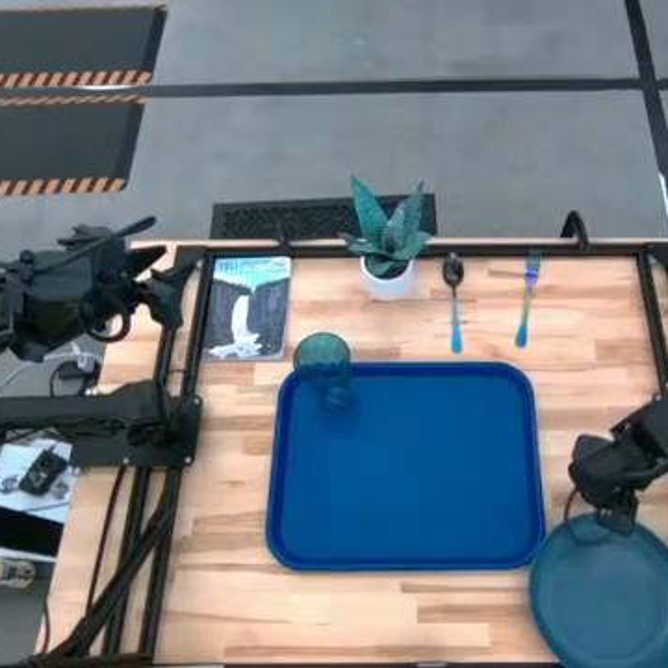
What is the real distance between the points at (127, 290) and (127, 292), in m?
0.002
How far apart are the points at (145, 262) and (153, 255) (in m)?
0.014
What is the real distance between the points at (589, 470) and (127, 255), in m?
0.652
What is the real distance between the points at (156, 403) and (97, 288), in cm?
29.7
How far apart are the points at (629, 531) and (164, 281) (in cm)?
69.7
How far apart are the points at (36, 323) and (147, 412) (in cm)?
31.2
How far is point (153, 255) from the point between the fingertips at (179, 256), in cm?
3.3
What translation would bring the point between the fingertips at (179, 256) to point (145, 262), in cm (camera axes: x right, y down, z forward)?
-4.1, 0.8, -0.9
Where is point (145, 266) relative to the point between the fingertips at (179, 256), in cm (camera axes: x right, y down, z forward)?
-4.2, 1.3, -0.6
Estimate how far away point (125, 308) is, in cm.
71.2
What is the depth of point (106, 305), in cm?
68.5
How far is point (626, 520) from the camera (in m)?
0.836
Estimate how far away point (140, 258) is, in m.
0.772
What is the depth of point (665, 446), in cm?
71.8
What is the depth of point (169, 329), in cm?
70.1
